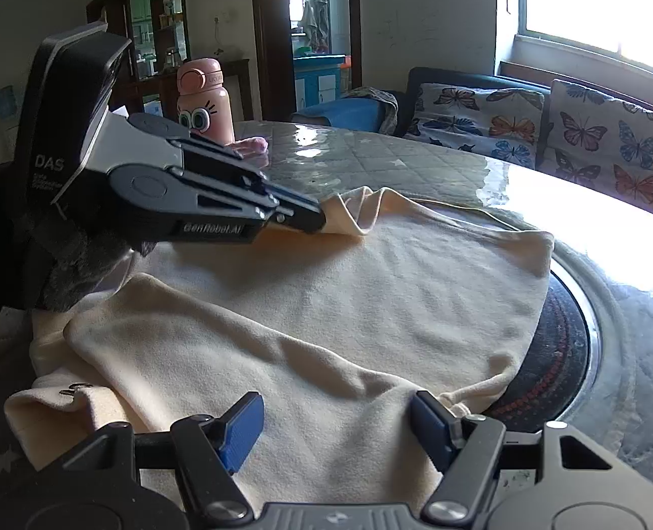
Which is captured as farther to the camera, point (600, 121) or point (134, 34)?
point (134, 34)

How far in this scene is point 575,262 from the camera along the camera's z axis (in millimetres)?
271

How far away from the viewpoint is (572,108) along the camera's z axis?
1283mm

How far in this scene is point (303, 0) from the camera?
3349 mm

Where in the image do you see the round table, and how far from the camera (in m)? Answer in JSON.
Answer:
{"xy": [640, 355], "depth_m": 0.179}

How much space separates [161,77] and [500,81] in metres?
2.184

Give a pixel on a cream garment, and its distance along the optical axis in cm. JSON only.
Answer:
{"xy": [337, 294], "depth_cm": 24.6}

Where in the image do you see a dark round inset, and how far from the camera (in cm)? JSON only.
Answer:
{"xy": [559, 345], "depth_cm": 19.9}

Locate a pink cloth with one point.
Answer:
[251,148]

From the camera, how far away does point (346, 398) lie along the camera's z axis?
0.564 feet

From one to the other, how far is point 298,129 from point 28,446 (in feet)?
2.062

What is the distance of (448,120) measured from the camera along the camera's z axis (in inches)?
62.10

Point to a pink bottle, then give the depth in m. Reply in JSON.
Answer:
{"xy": [203, 100], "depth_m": 0.496}

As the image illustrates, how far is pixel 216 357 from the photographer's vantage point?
189 mm

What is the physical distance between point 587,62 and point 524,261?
239.8 centimetres

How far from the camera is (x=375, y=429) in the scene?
0.143m

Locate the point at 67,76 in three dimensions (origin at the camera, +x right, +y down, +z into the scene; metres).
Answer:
(-0.110, -0.085, 0.118)

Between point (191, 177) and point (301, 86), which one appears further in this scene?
point (301, 86)

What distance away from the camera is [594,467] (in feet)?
0.185

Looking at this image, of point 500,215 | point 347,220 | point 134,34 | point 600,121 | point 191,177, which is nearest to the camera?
point 191,177

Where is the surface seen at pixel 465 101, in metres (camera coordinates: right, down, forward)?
(0.635, -0.782, 1.553)

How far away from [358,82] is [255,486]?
7.662 feet
